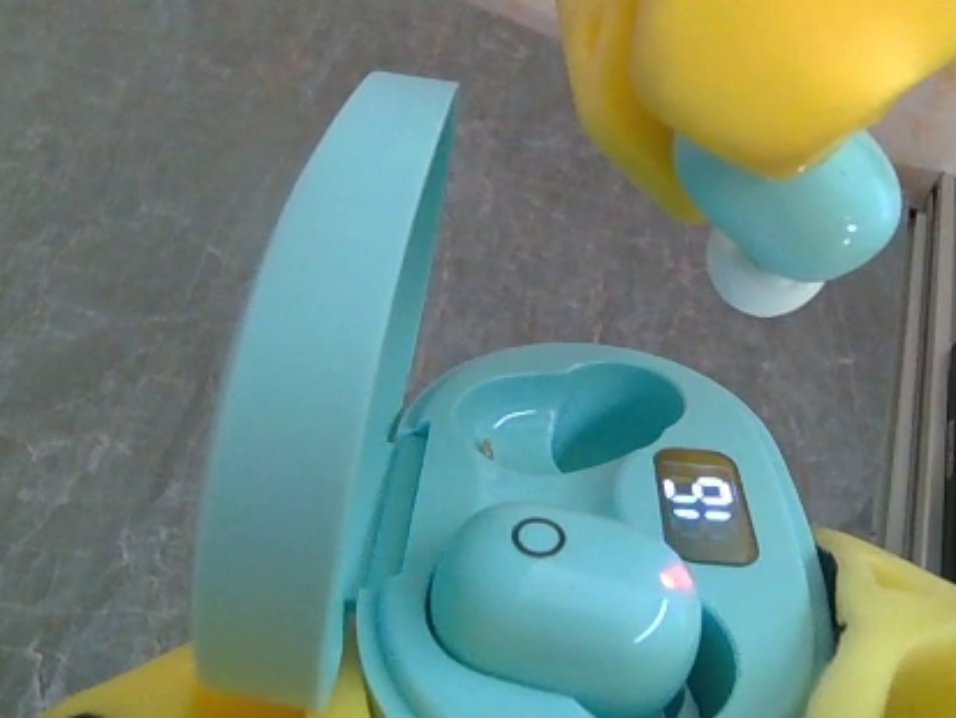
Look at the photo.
Estimate the light-blue pebble-shaped plastic earbud at (563, 601)'s real width, not how big it looks in the image. (in millimetres) A rough figure will do. Return JSON.
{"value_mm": 13}
Roughly how long would you say the light-blue pebble-shaped plastic earbud at (563, 601) is in millimetres? A rough figure will do. Return JSON.
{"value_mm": 20}
How much distance lies between the light-blue pebble-shaped plastic earbud at (563, 601) and the light-blue oval plastic charging case at (341, 489), point to point in millimetres? A rough figure will do. Return JSON.
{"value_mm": 19}
